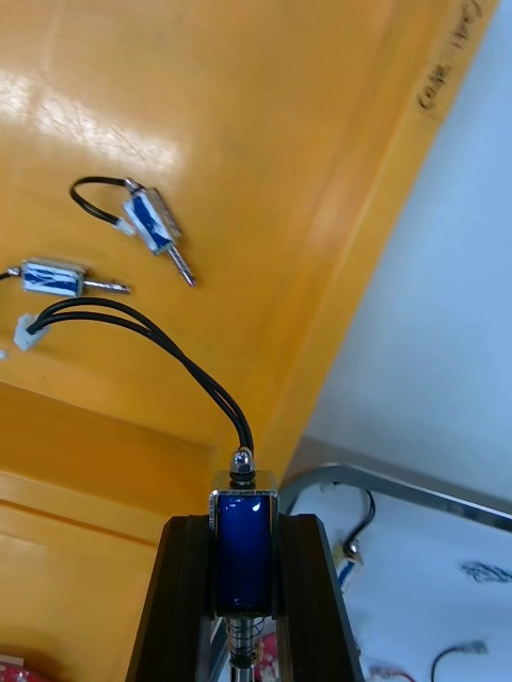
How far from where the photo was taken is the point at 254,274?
0.234 metres

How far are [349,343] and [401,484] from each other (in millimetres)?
88

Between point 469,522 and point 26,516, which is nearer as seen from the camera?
point 26,516

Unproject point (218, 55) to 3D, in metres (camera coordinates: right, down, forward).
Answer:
(-0.014, -0.136, 0.206)

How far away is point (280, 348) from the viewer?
0.209 metres

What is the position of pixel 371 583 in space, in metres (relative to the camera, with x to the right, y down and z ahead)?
(0.089, 0.178, 0.292)

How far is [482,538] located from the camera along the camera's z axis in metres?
0.290

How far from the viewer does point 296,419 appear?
0.186 metres

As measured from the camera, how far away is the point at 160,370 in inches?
9.65

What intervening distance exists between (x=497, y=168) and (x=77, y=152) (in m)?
0.226

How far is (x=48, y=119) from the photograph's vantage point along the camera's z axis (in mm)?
208

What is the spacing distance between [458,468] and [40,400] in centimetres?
26.6

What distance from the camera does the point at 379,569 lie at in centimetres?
28.9

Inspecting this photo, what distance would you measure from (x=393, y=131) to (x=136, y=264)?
0.141m

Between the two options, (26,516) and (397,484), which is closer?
(26,516)

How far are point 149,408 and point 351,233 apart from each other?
155 mm

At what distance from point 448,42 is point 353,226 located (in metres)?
0.074

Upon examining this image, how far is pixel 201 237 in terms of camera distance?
0.745 ft

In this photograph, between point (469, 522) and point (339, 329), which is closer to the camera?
point (339, 329)

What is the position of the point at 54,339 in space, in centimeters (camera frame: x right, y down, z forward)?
(-10.8, 0.5, 23.7)

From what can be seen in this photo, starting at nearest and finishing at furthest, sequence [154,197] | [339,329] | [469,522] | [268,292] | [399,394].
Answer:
[339,329]
[154,197]
[268,292]
[399,394]
[469,522]

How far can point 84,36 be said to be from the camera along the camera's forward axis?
0.200 m

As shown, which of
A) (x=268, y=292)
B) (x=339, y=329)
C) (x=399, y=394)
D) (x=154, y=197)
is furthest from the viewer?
(x=399, y=394)
